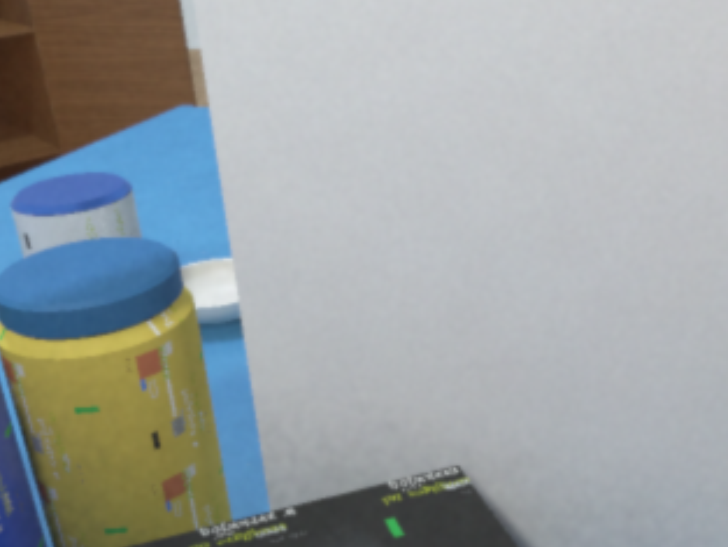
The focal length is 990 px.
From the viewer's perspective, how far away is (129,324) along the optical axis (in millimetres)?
374

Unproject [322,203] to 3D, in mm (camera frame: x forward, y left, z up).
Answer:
(352, 15, 24)

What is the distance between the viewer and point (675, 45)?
30.1 centimetres

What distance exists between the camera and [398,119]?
13.10 inches

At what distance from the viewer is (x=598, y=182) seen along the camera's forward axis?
0.323 metres

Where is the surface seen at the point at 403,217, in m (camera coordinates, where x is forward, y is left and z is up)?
(0.346, -0.014, 0.019)

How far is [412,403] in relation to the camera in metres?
0.375

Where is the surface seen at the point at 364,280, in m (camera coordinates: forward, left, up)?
(0.359, 0.000, -0.003)

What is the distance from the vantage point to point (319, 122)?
34.0cm

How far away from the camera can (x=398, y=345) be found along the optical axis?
36.6 centimetres

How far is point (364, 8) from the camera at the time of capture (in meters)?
0.322

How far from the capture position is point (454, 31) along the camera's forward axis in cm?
31.7
